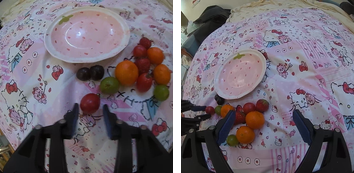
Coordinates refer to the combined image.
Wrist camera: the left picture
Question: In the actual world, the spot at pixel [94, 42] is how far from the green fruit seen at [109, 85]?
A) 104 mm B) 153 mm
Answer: A

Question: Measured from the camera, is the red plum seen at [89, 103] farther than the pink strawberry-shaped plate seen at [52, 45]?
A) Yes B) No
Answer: B

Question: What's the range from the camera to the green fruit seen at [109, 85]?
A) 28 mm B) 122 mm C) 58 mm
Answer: B

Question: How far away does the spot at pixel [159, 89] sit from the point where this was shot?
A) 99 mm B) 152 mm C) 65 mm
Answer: A

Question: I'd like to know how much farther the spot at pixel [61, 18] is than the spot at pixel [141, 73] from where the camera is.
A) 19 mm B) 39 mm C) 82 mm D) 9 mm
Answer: B

